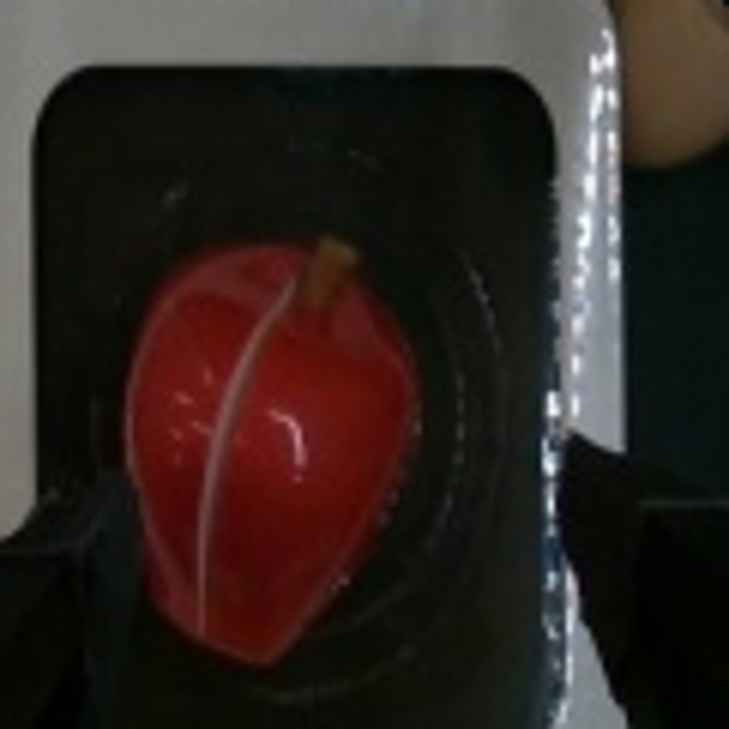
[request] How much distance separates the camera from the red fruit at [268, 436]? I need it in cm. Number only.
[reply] 16.6
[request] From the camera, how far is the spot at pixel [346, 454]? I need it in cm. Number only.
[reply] 17.1
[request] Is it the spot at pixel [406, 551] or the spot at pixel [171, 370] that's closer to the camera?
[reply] spot at pixel [171, 370]
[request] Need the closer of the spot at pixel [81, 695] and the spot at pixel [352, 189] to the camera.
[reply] spot at pixel [81, 695]
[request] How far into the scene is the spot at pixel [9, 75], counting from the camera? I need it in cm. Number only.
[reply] 19.1
